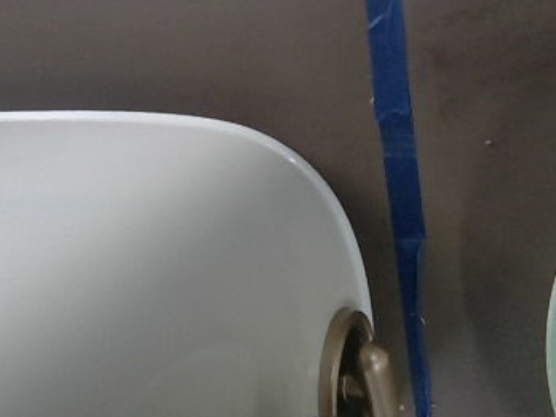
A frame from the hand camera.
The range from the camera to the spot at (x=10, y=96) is 264 millimeters.
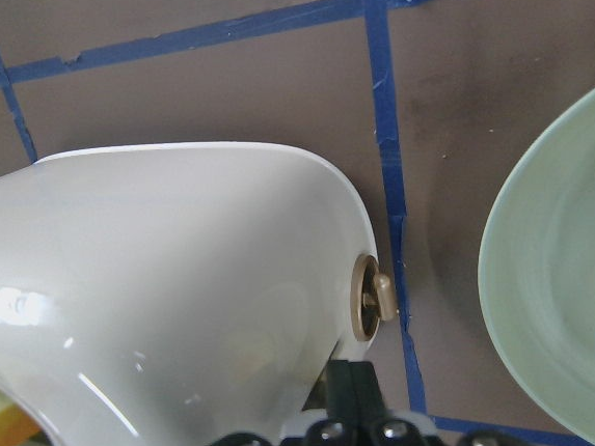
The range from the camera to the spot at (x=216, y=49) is 245 millimeters.
